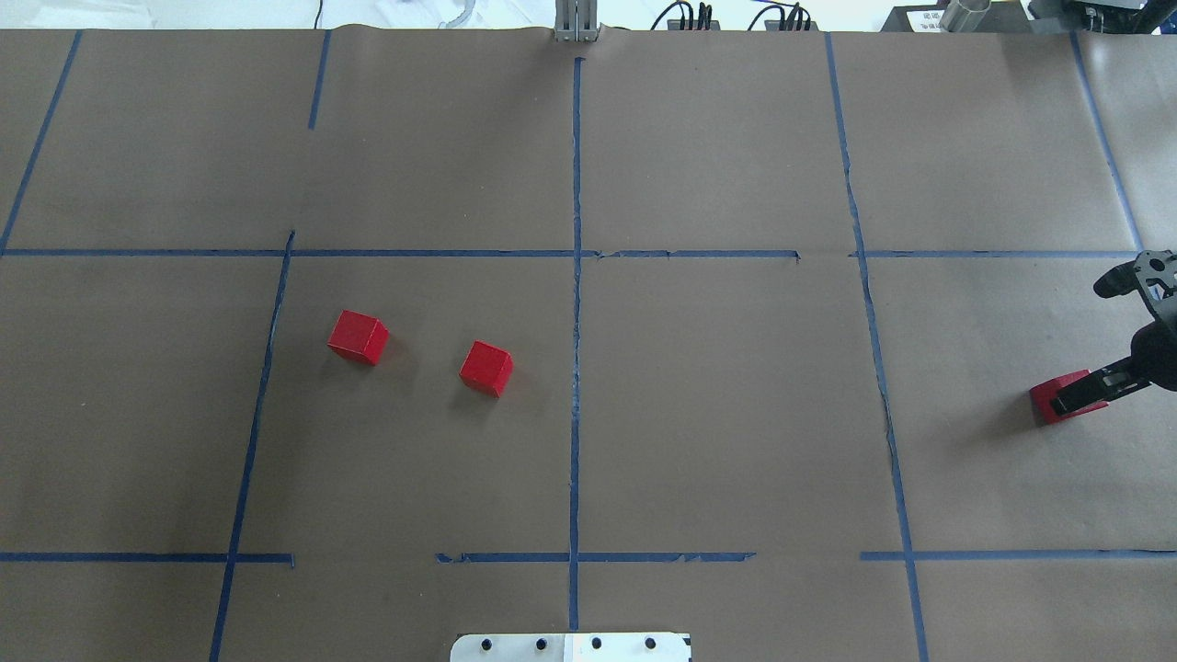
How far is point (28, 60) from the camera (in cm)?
100.7
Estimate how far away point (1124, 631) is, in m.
0.73
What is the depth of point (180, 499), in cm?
77.3
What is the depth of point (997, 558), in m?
0.76
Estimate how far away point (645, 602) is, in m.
0.74
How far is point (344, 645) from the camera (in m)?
0.72
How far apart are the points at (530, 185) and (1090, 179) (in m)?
0.82
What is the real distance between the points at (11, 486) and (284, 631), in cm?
38.4
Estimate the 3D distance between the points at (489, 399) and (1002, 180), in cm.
80.4
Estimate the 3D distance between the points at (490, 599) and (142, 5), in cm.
124.5
